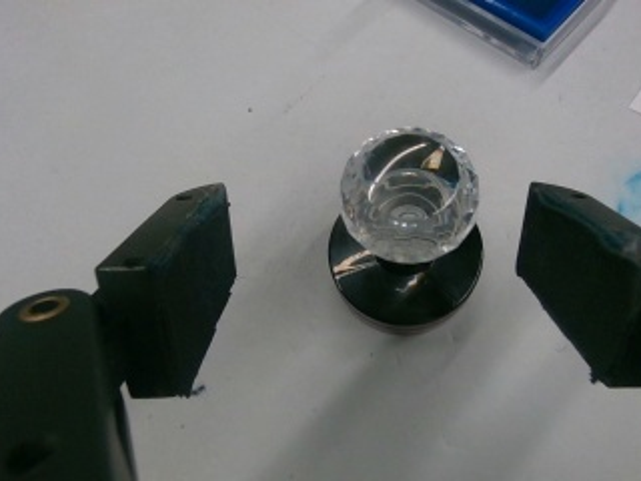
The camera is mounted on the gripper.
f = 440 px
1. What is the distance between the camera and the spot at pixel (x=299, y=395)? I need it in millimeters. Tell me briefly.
That's 157 mm.
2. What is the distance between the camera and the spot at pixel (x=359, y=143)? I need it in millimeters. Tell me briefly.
That's 189 mm.
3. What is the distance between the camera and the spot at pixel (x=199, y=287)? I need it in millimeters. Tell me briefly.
That's 91 mm.
